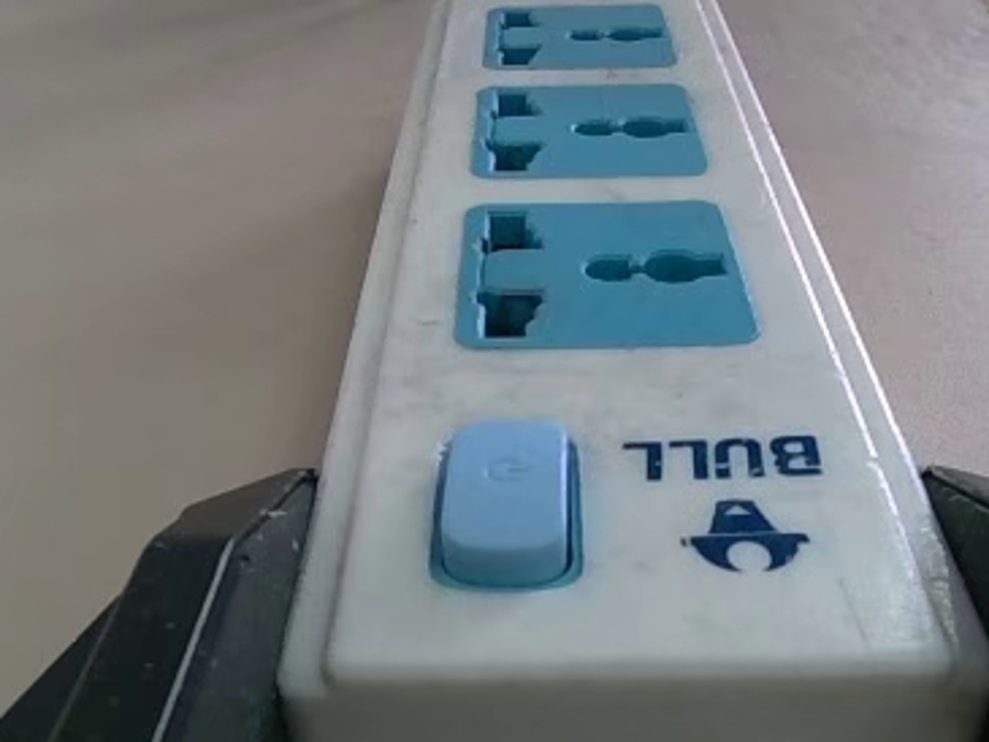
Operator: If both were equally far from the lens, would the power strip block less of the view behind it than the blue switch?
Robot: No.
Operator: When sorting by increasing size, is it an error if the blue switch comes earlier than the power strip?
Robot: No.
